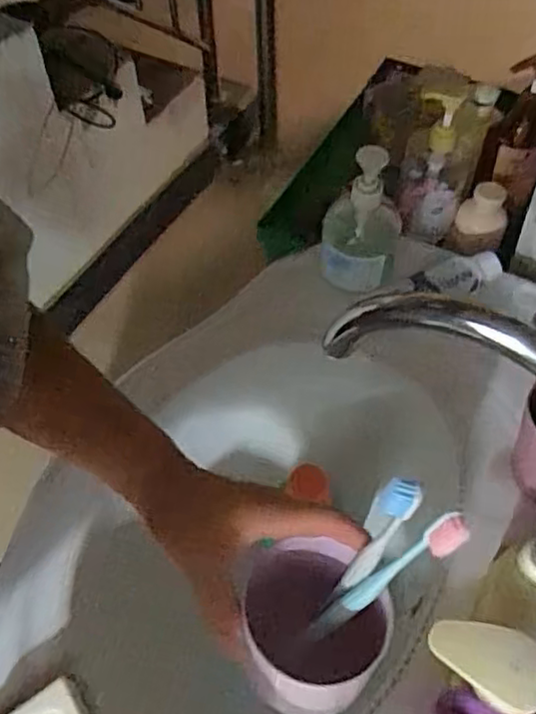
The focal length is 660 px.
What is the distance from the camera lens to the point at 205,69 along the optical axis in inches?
71.66

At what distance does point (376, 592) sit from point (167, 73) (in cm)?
168.7

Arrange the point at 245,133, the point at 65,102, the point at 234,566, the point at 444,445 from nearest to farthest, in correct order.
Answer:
1. the point at 234,566
2. the point at 444,445
3. the point at 65,102
4. the point at 245,133

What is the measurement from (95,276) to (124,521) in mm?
1237

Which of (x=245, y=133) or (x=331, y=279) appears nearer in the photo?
(x=331, y=279)

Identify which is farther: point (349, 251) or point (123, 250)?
point (123, 250)

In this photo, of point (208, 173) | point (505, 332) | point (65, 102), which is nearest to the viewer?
point (505, 332)

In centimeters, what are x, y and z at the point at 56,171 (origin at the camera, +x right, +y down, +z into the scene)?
(-44.4, -39.0, 136.4)

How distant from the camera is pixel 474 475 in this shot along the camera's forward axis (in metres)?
0.61

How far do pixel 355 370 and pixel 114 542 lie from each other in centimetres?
29.4

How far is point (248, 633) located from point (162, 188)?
143.1 centimetres

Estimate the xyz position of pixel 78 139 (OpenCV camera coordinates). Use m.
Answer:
(-0.384, -0.441, 1.315)

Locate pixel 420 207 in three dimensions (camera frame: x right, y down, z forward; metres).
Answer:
(0.183, -0.179, 0.781)

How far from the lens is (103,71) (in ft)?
4.41

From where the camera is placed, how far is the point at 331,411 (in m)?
0.72

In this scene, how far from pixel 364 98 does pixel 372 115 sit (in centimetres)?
8.6

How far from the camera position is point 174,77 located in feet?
5.71

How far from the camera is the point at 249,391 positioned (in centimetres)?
73.2

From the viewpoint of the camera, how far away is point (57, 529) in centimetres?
58.4

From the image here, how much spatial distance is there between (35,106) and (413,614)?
3.653 ft

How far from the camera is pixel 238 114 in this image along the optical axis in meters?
1.98

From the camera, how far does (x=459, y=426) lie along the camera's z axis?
673mm

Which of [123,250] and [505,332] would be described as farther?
[123,250]
